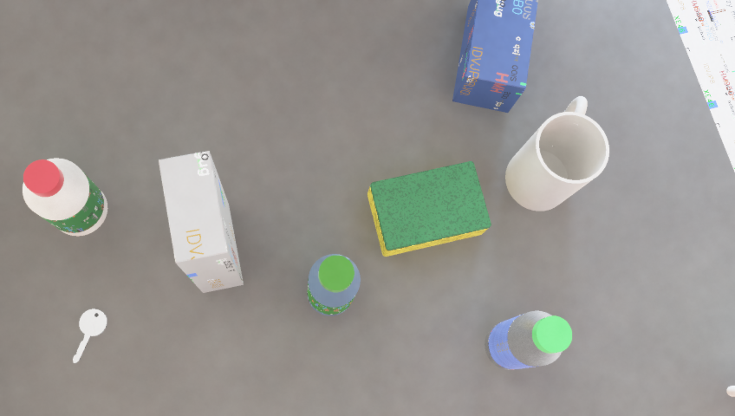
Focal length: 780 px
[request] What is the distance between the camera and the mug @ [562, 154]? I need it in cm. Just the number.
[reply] 81.6
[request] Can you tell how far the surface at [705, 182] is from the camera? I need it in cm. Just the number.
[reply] 84.2
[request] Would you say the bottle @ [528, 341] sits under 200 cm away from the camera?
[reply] Yes.
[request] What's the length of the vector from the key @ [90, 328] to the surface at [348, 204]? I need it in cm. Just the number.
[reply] 28.0
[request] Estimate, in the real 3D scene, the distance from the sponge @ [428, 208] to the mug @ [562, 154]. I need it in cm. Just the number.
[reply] 16.2
